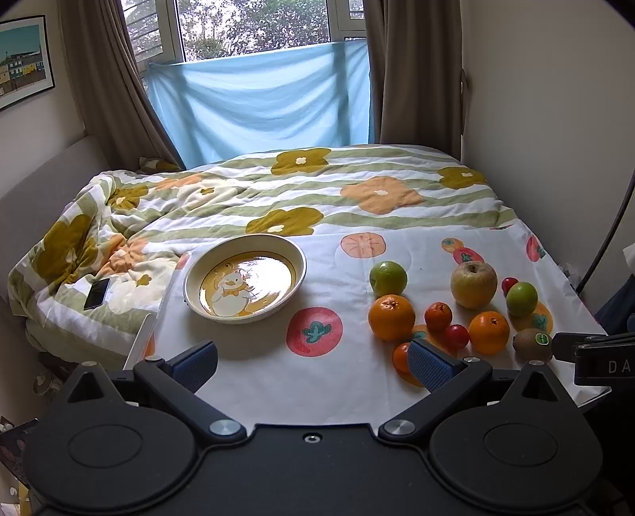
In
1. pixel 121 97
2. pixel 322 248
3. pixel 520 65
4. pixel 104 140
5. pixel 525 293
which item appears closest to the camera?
pixel 525 293

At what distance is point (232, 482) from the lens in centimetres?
4.5

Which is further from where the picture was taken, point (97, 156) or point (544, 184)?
point (97, 156)

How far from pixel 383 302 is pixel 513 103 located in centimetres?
116.9

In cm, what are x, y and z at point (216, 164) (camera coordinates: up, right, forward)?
(58.4, -50.4, 142.1)

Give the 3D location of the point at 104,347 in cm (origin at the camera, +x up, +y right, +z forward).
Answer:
(-20.1, -58.3, 66.2)

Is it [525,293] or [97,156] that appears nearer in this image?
[525,293]

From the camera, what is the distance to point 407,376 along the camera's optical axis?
0.330 metres

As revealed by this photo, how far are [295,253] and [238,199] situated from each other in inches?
28.91

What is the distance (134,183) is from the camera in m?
1.270

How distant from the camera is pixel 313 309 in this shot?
42.5 cm

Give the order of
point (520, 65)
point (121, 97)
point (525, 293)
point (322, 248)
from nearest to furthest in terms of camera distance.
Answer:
point (525, 293), point (322, 248), point (520, 65), point (121, 97)

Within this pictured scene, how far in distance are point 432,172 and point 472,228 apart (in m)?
0.445

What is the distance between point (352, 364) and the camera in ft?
1.158

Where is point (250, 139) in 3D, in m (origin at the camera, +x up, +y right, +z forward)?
(0.809, -0.367, 1.601)

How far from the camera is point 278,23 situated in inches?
46.21

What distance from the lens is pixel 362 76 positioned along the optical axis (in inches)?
54.61

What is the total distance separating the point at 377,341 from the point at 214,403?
0.223 metres

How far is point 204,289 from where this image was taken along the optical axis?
465 millimetres

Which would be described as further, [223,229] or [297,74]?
[297,74]

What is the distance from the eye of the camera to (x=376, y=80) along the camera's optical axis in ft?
4.327

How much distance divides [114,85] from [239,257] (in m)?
1.594

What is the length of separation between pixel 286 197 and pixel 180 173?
0.711 m
